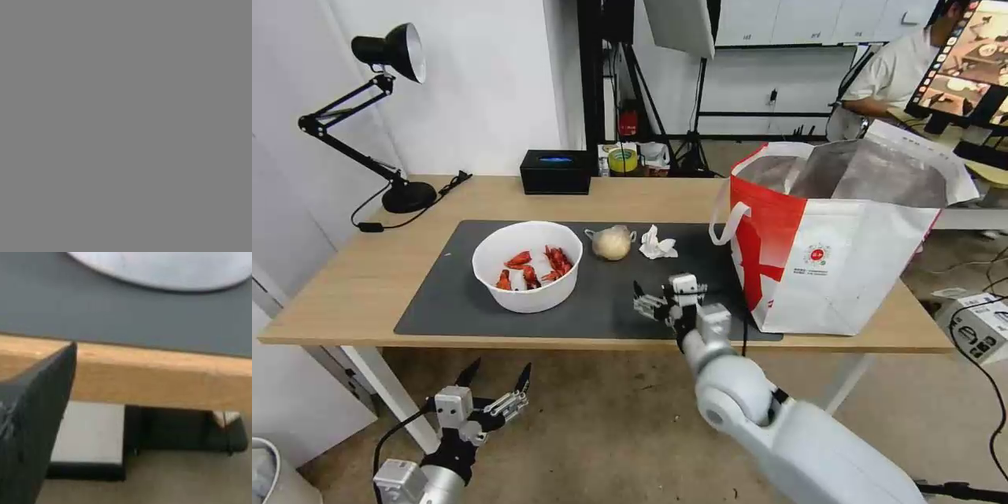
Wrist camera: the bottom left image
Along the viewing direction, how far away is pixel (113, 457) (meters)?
The distance between the lens and pixel (113, 457) is 1.186 meters.
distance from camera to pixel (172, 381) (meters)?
The depth of pixel (172, 381) is 0.209 meters.
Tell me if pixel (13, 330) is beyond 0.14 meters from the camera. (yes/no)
Yes.
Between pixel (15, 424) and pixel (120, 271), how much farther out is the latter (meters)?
The range offset of pixel (120, 271) beyond pixel (15, 424) is 0.161 meters.
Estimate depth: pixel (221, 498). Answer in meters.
Pixel (221, 498) has a depth from the camera of 1.152 meters.
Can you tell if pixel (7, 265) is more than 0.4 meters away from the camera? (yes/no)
No.
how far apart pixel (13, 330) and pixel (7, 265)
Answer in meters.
Straight-line distance, pixel (13, 330) to pixel (7, 265): 0.070 meters.
